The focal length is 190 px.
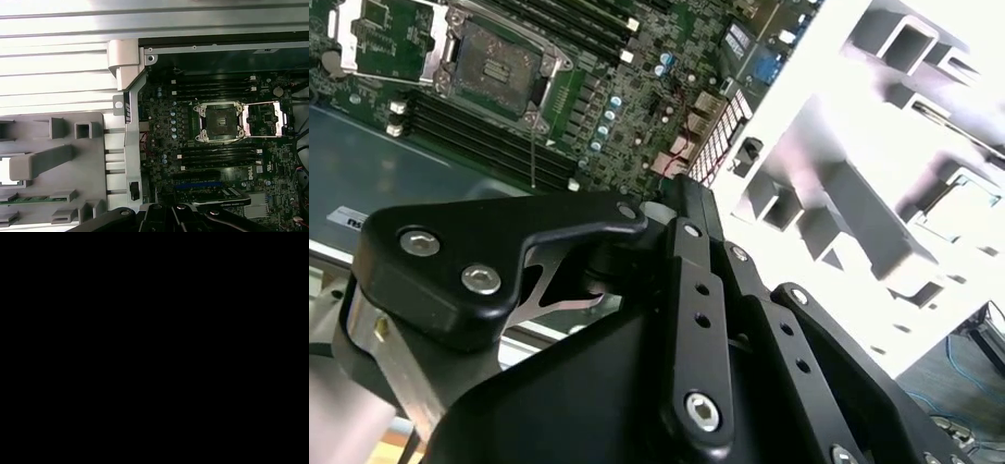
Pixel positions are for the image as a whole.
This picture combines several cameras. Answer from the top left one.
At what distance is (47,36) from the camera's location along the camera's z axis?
0.384 metres

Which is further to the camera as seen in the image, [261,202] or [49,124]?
[261,202]

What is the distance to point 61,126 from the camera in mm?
366

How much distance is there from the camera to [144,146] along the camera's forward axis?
1.136 feet

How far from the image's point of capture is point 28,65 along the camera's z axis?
0.381 metres

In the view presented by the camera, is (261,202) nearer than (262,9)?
Yes

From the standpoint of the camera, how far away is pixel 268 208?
358 millimetres

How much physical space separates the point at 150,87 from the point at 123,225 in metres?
0.290

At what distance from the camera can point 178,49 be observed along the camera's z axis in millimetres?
216

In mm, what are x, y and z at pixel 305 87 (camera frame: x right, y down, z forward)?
(299, -57, 382)

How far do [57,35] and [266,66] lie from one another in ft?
1.312

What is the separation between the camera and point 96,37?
15.22 inches

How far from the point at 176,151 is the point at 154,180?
0.067m

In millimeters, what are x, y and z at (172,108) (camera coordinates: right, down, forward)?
(33, -13, 363)

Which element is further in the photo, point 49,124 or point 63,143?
point 63,143

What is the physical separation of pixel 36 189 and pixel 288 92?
521 millimetres

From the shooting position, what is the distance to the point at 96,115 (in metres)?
0.375

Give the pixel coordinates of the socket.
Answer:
(220, 121)
